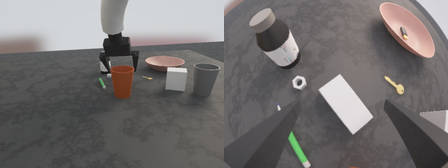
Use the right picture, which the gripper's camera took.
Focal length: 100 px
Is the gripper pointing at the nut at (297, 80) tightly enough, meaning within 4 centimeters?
no
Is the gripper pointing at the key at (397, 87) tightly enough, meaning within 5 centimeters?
no
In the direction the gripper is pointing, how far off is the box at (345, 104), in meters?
Roughly 0.017 meters ahead of the tips.
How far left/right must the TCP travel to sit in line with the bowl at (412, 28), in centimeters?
My estimate is 23.1 centimeters to the right.
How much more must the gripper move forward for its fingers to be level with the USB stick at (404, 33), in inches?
Still 4.8 inches.
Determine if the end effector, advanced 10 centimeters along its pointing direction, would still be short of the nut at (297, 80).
no
